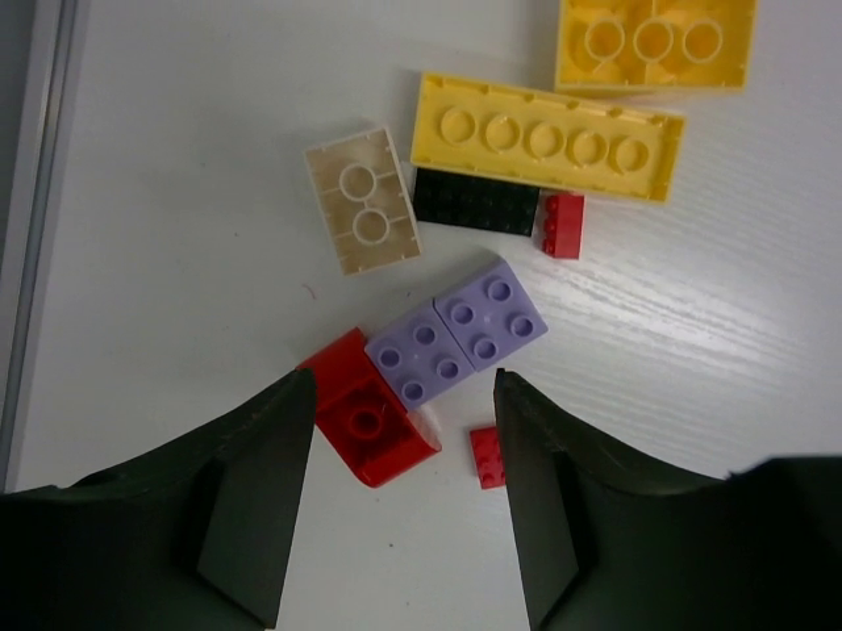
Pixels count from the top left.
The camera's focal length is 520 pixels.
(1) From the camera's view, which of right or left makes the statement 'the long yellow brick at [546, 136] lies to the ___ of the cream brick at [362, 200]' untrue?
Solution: left
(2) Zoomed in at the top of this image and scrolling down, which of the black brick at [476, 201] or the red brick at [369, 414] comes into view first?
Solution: the black brick
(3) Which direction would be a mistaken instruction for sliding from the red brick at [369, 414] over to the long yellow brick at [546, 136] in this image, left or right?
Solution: left
